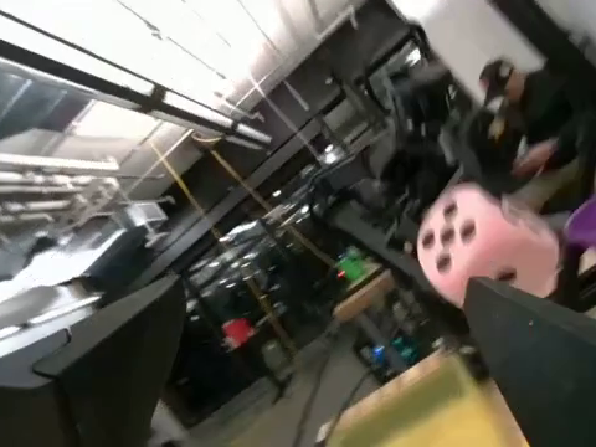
Tell me the distance between the camera and the point at (487, 266).

1.1 ft

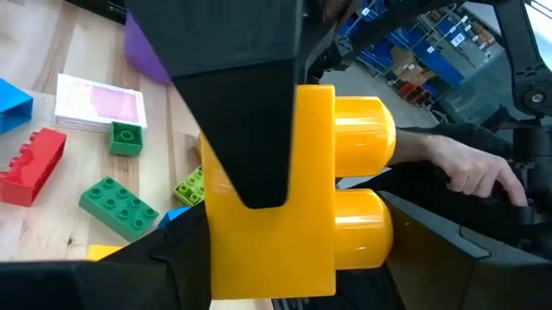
Tell me the distance between the camera and the point at (493, 83).

15.7 ft

